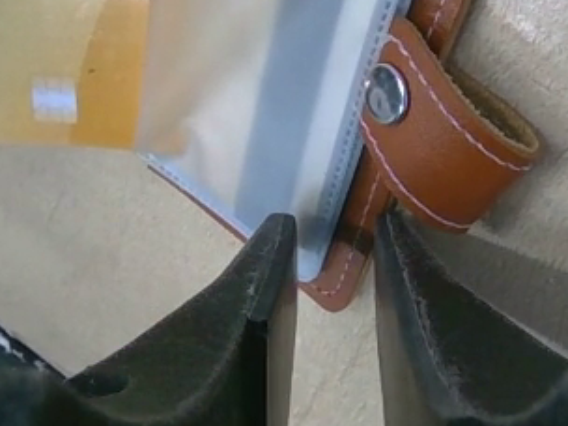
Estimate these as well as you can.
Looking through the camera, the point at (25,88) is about 174 millimeters away.
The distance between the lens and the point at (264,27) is 138 millimeters.
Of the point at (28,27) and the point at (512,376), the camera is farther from the point at (28,27).
